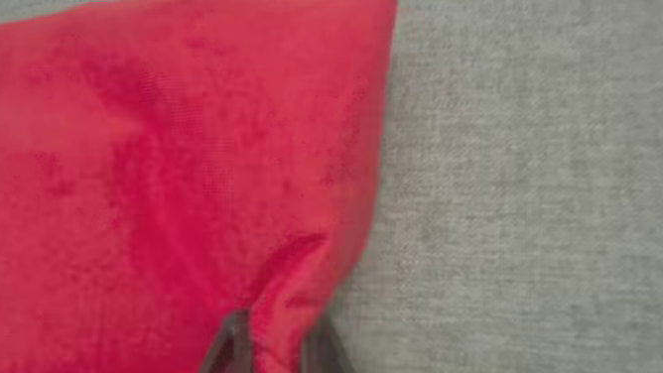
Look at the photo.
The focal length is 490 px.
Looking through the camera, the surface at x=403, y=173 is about 11 cm away.
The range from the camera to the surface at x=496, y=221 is 10 cm.
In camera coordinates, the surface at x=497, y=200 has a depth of 10 cm.
